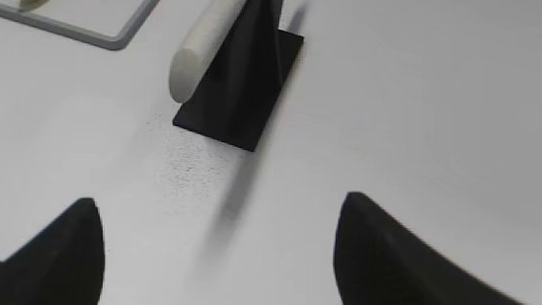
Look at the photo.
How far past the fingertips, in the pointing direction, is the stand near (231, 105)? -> Approx. 11.3 inches
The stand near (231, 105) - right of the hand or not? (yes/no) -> Yes
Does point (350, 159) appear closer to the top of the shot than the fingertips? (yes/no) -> Yes
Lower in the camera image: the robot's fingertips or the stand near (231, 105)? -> The robot's fingertips
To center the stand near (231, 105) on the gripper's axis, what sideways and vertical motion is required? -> Right: 0.5 inches / down: 3.0 inches
